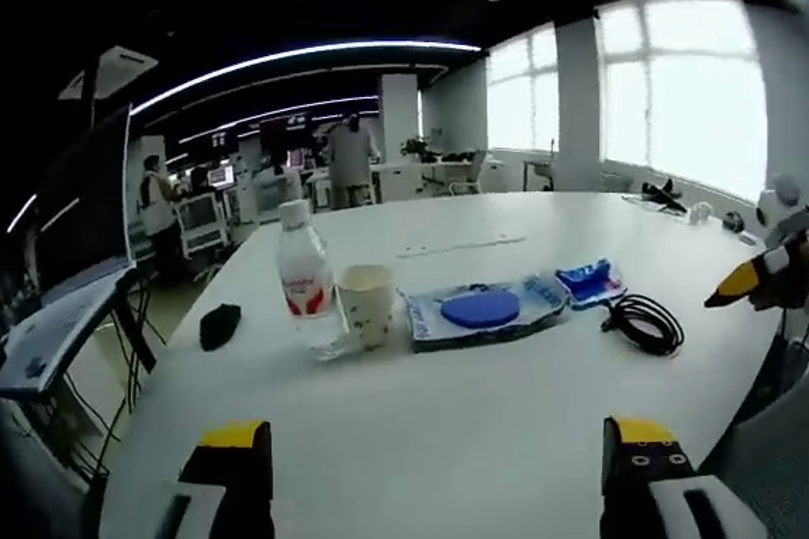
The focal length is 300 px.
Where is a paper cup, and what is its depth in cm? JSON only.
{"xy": [374, 299], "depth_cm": 30.7}
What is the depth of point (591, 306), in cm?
39.8
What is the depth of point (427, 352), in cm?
33.1
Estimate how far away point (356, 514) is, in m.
0.16
